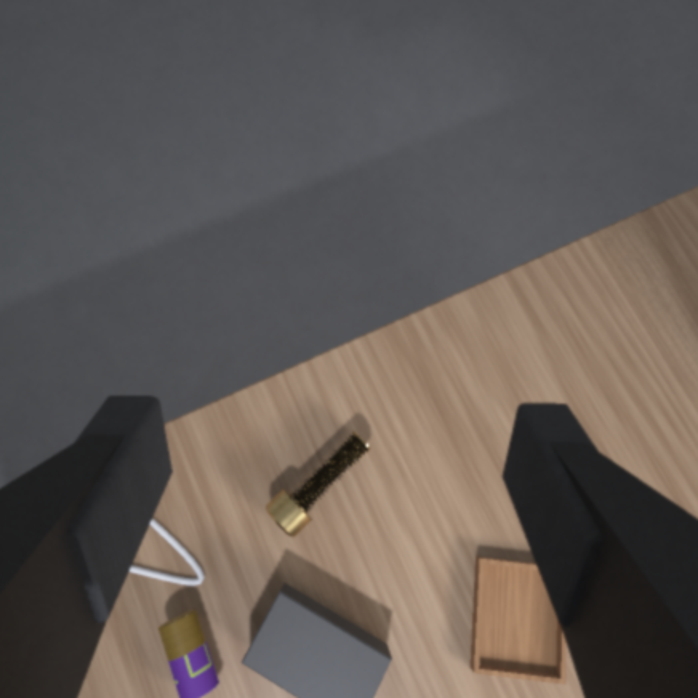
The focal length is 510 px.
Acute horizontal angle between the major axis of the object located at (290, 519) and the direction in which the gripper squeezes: 45 deg
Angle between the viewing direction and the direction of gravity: 15 deg
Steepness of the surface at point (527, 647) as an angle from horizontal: 0 deg
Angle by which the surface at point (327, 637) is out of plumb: 90 deg
